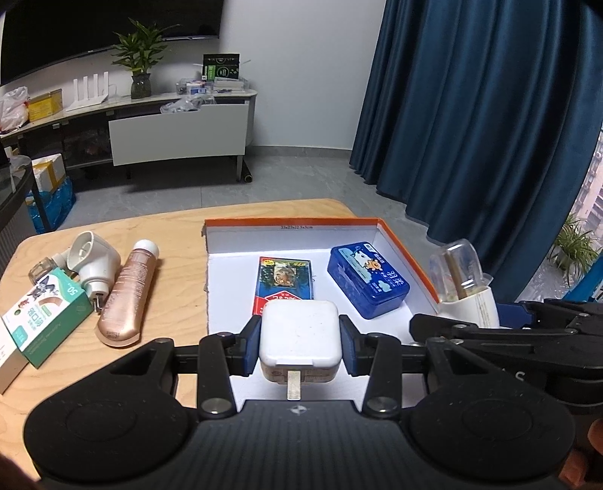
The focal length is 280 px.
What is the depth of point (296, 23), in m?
1.12
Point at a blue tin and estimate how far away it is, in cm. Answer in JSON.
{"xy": [368, 288], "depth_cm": 27.9}
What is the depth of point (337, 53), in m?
1.28
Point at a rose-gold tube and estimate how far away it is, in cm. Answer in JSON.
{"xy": [126, 296], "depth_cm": 23.9}
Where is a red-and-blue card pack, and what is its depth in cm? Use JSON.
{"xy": [285, 281], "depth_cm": 28.9}
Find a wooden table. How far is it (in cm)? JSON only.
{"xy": [177, 234], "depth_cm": 35.6}
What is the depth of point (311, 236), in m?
0.35
